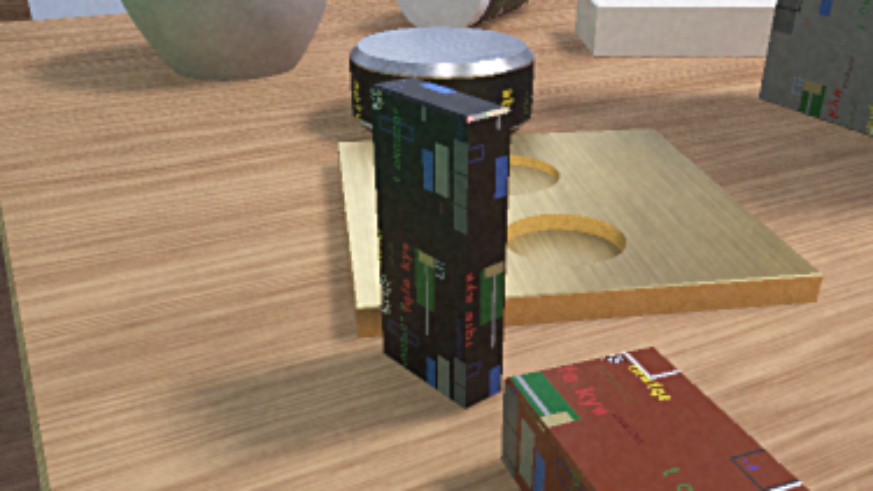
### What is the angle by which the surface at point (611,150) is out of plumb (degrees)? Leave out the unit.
90

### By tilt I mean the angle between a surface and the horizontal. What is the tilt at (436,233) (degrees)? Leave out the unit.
90

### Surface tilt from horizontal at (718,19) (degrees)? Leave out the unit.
89

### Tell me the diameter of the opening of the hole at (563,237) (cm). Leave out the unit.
4

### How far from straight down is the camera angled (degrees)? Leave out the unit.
65

